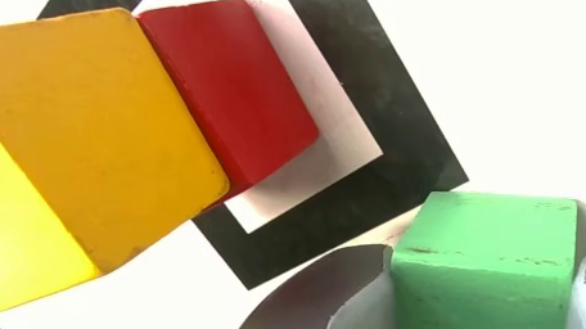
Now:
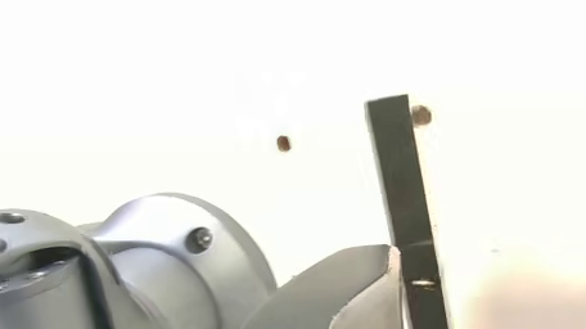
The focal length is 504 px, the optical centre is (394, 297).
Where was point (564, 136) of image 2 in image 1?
out of view
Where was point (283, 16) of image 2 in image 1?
out of view
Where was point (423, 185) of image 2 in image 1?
out of view
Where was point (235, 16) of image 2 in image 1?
out of view
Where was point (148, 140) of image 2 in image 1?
out of view
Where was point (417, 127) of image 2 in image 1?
out of view
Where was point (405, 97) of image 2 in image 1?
out of view
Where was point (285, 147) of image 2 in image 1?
out of view
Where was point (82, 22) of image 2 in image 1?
out of view
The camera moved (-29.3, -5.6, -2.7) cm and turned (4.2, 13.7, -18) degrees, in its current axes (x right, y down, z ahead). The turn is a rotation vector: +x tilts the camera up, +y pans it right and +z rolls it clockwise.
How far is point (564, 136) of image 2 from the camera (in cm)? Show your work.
Same point in image 1: out of view, so can't triangulate
Estimated depth ≈ 19.3 cm
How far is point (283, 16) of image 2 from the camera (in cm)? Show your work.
Same point in image 1: out of view, so can't triangulate
Estimated depth ≈ 20.2 cm
